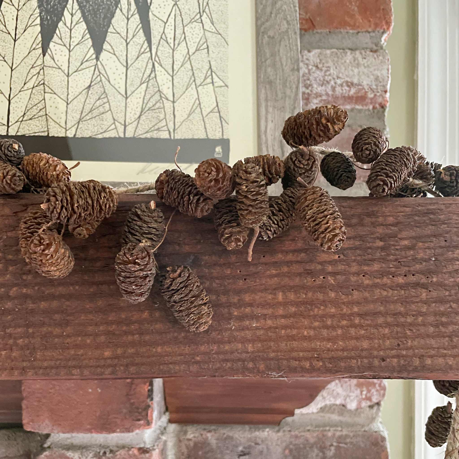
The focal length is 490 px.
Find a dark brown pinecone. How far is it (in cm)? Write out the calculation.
Location: (80, 202)
Opposite edges: (41, 204), (117, 200)
Size in pixels = sqrt((117 - 41)**2 + (204 - 200)**2) = 76 px
True size ~ 4.1 cm
Distance from the camera = focal length * true size / size in pixels = 490 * 4.1 / 76 = 26.4 cm
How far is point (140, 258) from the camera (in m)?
0.265
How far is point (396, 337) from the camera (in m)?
0.292
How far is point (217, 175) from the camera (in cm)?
26.4
